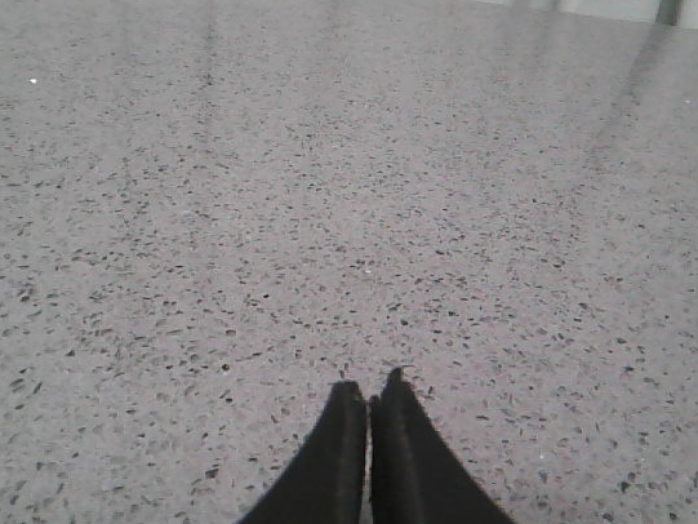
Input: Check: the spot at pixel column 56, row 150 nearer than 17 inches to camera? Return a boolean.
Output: True
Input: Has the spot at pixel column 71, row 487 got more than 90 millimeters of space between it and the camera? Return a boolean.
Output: True
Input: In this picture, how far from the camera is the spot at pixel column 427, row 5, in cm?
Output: 53.6 centimeters or so.
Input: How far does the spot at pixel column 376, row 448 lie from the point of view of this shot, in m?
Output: Approximately 0.102 meters.
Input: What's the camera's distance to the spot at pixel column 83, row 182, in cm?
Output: 25.5 centimeters, roughly.
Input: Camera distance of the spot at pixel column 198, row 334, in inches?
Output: Maybe 7.6 inches.
